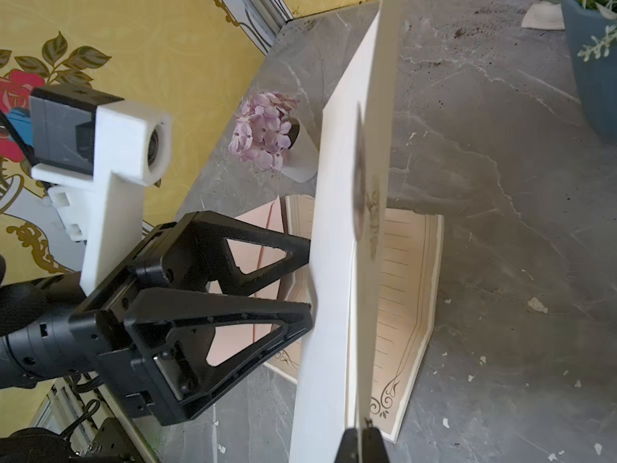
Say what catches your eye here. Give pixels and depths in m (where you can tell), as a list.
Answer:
- letter paper (405,315): 0.305 m
- white envelope (337,288)

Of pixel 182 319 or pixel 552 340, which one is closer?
pixel 182 319

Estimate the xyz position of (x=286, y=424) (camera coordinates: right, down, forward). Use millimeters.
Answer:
(-20, 180, 334)

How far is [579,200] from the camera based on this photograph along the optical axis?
0.26m

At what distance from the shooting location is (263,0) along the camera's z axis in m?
0.76

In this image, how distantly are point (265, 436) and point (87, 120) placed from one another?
11.75 inches

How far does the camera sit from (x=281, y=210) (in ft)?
1.60

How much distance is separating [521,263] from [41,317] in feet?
1.09

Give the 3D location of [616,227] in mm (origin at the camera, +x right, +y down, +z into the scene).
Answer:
(240, -3, 234)

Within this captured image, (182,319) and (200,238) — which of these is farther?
(200,238)

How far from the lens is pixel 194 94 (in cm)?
71.5

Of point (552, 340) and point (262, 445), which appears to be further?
point (262, 445)

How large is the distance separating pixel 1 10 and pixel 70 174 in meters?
0.52

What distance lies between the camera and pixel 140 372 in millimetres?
181

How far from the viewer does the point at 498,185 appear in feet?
1.02

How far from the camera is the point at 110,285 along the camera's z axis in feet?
0.64

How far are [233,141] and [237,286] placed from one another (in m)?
0.25

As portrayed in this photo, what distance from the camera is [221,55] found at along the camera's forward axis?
73.9cm
